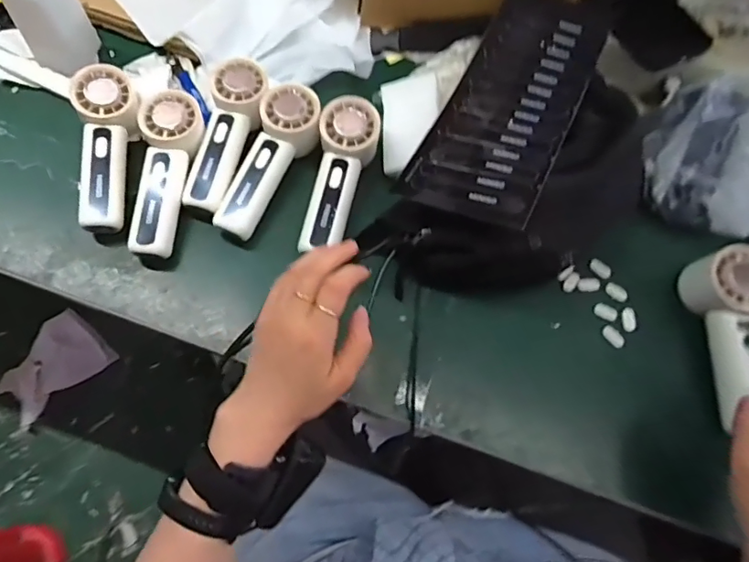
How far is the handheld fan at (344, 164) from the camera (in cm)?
49.0
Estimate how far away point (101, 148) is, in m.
0.475
